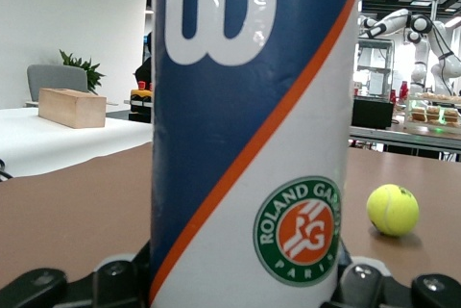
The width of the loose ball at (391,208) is 6.6 cm.
